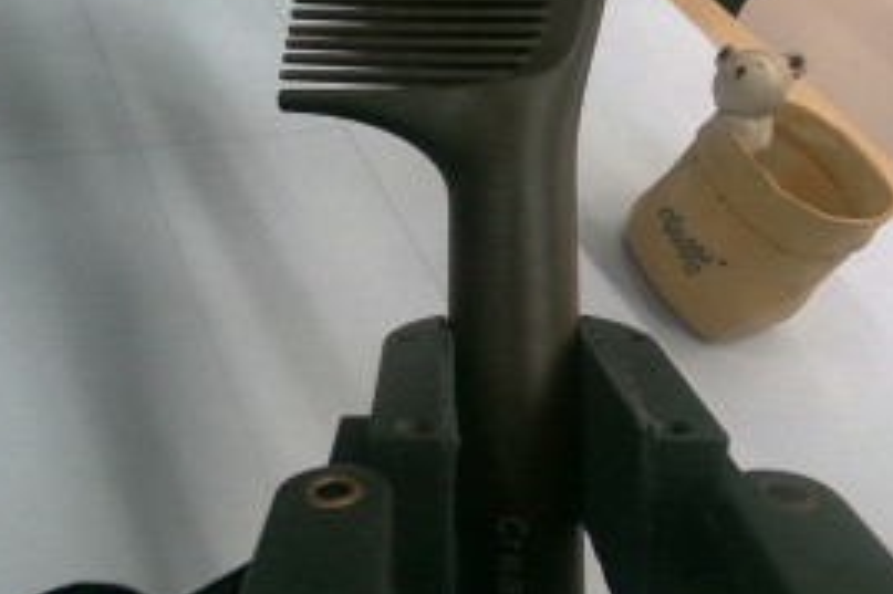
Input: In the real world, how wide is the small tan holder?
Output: ~0.099 m
